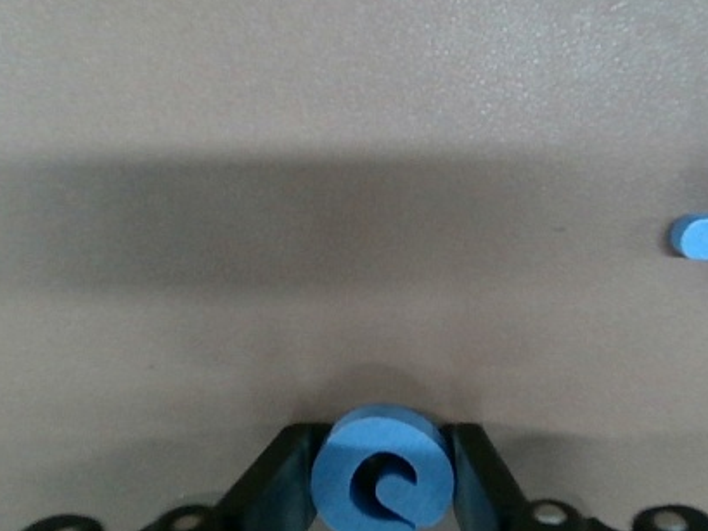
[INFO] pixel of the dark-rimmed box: not in view
